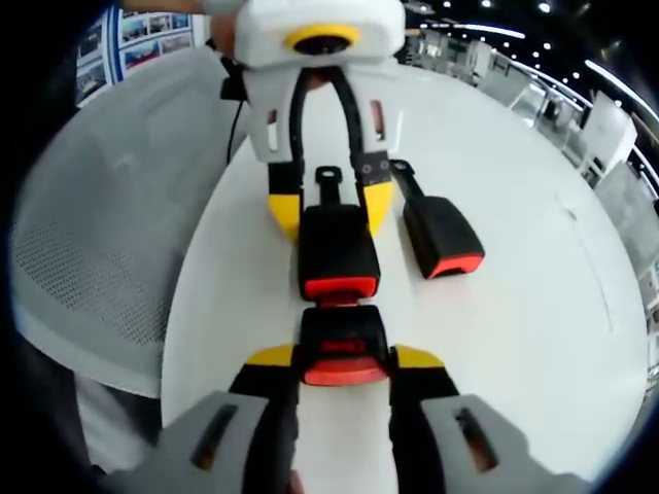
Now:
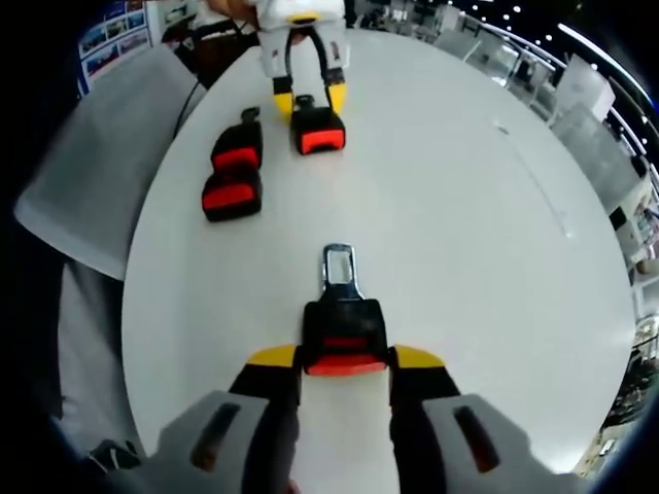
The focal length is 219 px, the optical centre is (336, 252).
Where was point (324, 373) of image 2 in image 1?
moved
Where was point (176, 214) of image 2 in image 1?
[233, 341]
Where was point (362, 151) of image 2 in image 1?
[483, 274]
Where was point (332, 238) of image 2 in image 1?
hidden
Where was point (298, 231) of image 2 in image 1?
hidden
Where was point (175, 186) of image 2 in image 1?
[224, 284]
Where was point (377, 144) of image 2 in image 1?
[494, 261]
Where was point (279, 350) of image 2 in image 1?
on the gripper
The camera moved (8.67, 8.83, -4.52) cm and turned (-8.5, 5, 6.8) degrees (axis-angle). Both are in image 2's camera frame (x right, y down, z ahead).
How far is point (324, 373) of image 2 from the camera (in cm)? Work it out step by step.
Same point in image 1: it moved, so can't triangulate
Depth ≈ 10.6 cm
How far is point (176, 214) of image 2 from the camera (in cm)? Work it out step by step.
Same point in image 1: (233, 341)
Lens distortion: too large to triangulate
Depth ≈ 17.4 cm
